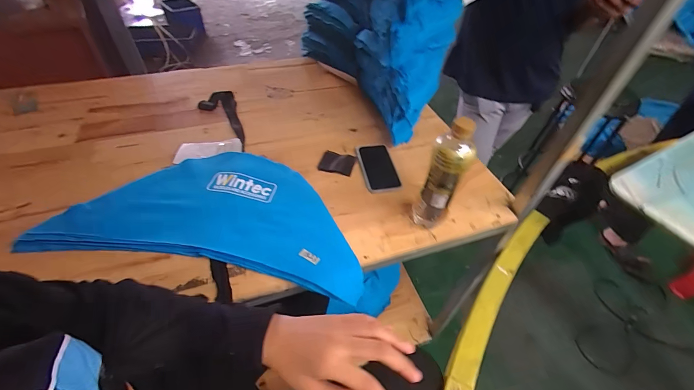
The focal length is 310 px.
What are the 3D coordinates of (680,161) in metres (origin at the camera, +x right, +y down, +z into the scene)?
(0.766, -0.076, 0.710)

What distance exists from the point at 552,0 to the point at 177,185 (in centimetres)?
116.2

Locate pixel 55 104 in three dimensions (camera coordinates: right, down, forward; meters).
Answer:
(-0.740, -0.231, 0.785)

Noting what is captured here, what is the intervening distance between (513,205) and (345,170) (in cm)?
34.7

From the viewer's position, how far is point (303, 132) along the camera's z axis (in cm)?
75.8

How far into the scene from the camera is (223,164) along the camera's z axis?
0.63 m

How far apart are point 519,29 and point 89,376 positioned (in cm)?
129.7

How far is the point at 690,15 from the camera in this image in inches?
50.47

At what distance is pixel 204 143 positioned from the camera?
0.71 metres

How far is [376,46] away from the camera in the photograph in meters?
0.71

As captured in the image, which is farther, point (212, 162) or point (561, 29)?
point (561, 29)

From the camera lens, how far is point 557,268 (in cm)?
129.6

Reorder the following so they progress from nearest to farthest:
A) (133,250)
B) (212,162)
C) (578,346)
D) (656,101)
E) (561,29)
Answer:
(133,250) < (212,162) < (561,29) < (578,346) < (656,101)

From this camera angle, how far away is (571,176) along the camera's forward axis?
2.851 ft

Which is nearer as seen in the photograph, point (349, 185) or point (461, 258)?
point (349, 185)

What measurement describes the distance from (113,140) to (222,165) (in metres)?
0.29

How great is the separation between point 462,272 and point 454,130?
101.8cm

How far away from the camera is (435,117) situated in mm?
822

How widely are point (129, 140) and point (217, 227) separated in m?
0.36

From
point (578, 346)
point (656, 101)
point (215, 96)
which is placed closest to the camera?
point (215, 96)

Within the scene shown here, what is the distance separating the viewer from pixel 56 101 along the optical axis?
79.2 centimetres

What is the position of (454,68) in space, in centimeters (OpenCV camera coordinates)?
(42.5, -50.0, 122.4)

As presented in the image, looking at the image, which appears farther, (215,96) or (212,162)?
(215,96)
